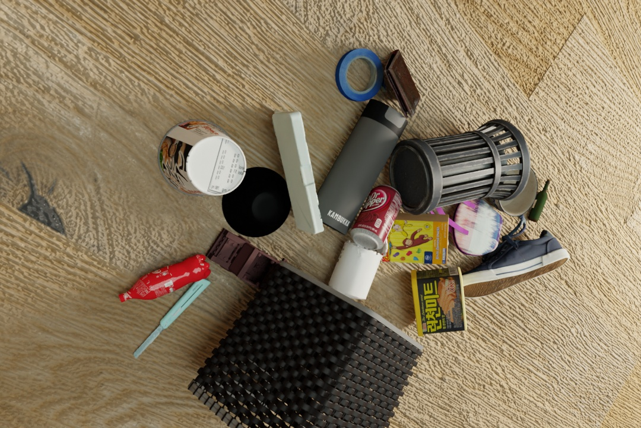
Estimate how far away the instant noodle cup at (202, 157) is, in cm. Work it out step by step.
Endpoints: (158, 158), (246, 159)
Physical size: about 13.4 cm
Size in pixels = sqrt((246 - 158)^2 + (159 - 158)^2) = 88 px
Focal length: about 540 px
Depth = focal length * physical size / size in pixels = 540 * 13.4 / 88 = 82.2 cm
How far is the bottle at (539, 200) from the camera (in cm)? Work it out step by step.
Endpoints: (549, 179), (531, 221)
Physical size: about 10.6 cm
Size in pixels = sqrt((549 - 531)^2 + (221 - 179)^2) = 46 px
Depth = focal length * physical size / size in pixels = 540 * 10.6 / 46 = 124.4 cm
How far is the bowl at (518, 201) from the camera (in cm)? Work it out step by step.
Endpoints: (491, 204), (535, 172)
Physical size: about 11.9 cm
Size in pixels = sqrt((535 - 491)^2 + (204 - 172)^2) = 54 px
Depth = focal length * physical size / size in pixels = 540 * 11.9 / 54 = 119.0 cm
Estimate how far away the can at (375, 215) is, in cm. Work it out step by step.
Endpoints: (387, 185), (365, 249)
Physical size: about 12.1 cm
Size in pixels = sqrt((387 - 365)^2 + (249 - 185)^2) = 68 px
Depth = focal length * physical size / size in pixels = 540 * 12.1 / 68 = 96.1 cm
